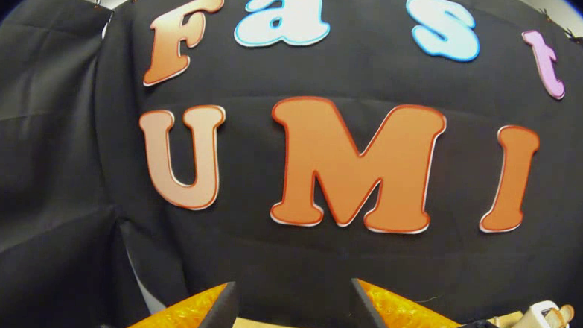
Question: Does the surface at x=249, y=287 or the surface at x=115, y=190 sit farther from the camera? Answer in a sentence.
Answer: The surface at x=115, y=190, it's more distant.

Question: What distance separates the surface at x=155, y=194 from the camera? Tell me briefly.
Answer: Maybe 28.8 in.

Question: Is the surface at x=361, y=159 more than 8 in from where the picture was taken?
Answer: Yes.

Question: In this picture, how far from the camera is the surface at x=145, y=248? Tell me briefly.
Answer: 30.0 in, roughly.

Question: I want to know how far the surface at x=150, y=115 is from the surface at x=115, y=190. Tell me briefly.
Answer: 14.4 in

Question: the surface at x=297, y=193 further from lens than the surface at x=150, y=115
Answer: No.

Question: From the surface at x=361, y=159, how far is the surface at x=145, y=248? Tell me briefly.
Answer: Around 34.3 in.

